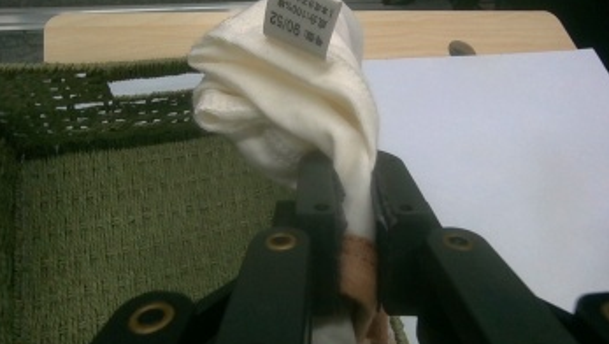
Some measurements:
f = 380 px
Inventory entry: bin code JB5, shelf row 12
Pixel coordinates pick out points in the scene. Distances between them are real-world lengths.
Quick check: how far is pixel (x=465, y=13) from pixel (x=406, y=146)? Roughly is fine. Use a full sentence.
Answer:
The direct distance between pixel (x=465, y=13) and pixel (x=406, y=146) works out to 31cm.
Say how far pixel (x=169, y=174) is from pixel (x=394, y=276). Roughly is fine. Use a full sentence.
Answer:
The Euclidean distance from pixel (x=169, y=174) to pixel (x=394, y=276) measures 32cm.
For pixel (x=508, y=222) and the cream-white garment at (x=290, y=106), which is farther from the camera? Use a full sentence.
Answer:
Of pixel (x=508, y=222) and the cream-white garment at (x=290, y=106), the one sitting further away is pixel (x=508, y=222).
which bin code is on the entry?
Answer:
The bin code is JB5.
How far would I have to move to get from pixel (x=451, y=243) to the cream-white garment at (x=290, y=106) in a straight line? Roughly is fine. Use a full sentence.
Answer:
The Euclidean distance from pixel (x=451, y=243) to the cream-white garment at (x=290, y=106) measures 5cm.
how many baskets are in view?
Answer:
There is one basket.
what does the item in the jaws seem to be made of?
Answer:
Soft fabric
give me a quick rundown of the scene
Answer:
Two dark gripper jaws are pinching a bunched cream-white item with a brown part lower down. A green woven basket sits on the left and a flat white surface is on the right. A light wood-coloured strip runs along the back.
